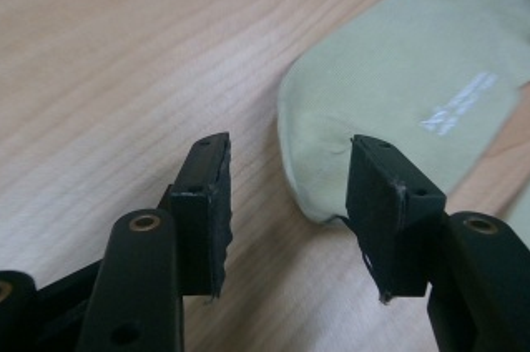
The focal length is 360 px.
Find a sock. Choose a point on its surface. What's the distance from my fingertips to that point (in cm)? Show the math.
Where the fingertips would meet: pixel (288, 177), depth ~ 11.4 cm
Sock: pixel (411, 78), depth ~ 16.0 cm
Forward = object depth - fingertip depth = 16.0 - 11.4 = 4.6 cm
Right of the fingertips ~ 5.9 cm
Down from the fingertips ~ -4.1 cm
Distance = sqrt(forward**2 + right**2 + down**2) = sqrt(4.6**2 + 5.9**2 + (-4.1)**2) = 8.5 cm
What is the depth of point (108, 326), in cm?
4.9
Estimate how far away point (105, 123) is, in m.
0.13
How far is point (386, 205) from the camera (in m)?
0.08
